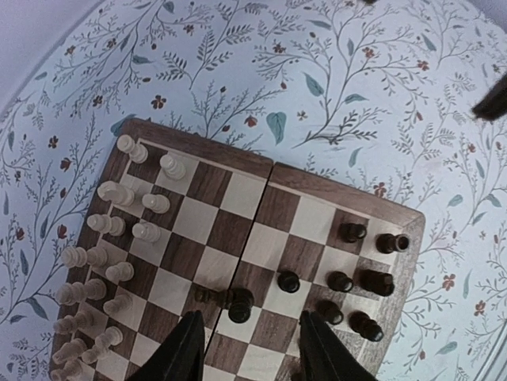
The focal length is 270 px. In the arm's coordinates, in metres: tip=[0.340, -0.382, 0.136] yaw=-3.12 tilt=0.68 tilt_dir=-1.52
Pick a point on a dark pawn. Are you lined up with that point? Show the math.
Dark pawn: at (361, 325)
Where the gripper would land if lowered vertically: (256, 288)
Offset right in the picture ≈ 0.075 m
Offset up in the picture ≈ -0.029 m
Picture right, in the arm's axes = (cos(yaw), sin(yaw)) = (cos(-3.12), sin(-3.12)) = (-1.000, -0.022)
Picture up, in the arm's axes = (-sin(yaw), cos(yaw)) = (0.022, -1.000)
Move = offset right × picture right + offset up × picture up = 0.075 × (-1.000, -0.022) + (-0.029) × (0.022, -1.000) = (-0.076, 0.027) m
Target = tip + move = (0.340, -0.382) + (-0.076, 0.027) = (0.264, -0.355) m
Length of the move = √((-0.076)² + 0.027²) = 0.081 m
Lined up (within 0.02 m)? 0.081 ≥ 0.02, so no
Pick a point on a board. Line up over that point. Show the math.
Board: at (247, 218)
Where the gripper would land if lowered vertically: (256, 288)
Offset right in the picture ≈ -0.006 m
Offset up in the picture ≈ 0.053 m
Picture right, in the arm's axes = (cos(yaw), sin(yaw)) = (cos(-3.12), sin(-3.12)) = (-1.000, -0.022)
Picture up, in the arm's axes = (-sin(yaw), cos(yaw)) = (0.022, -1.000)
Move = offset right × picture right + offset up × picture up = -0.006 × (-1.000, -0.022) + 0.053 × (0.022, -1.000) = (0.007, -0.053) m
Target = tip + move = (0.340, -0.382) + (0.007, -0.053) = (0.347, -0.435) m
Length of the move = √(0.007² + (-0.053)²) = 0.053 m
Lined up to begin with (within 0.02 m)? 0.053 ≥ 0.02, so no
